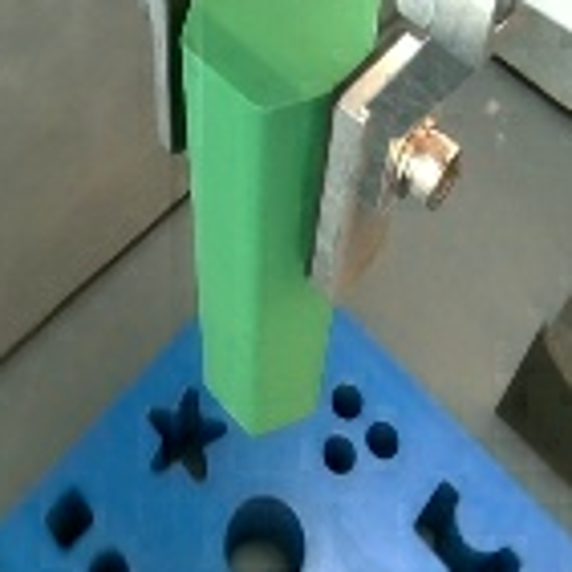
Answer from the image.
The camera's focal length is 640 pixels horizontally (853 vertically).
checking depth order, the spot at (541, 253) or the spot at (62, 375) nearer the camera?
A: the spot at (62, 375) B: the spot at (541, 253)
A
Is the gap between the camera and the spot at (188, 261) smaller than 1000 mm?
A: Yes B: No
A
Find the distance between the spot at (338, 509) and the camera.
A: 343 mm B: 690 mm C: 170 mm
A
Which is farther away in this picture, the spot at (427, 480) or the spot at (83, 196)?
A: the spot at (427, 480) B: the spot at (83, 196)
B
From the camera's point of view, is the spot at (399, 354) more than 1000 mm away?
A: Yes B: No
B
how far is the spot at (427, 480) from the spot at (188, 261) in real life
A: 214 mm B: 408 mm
A
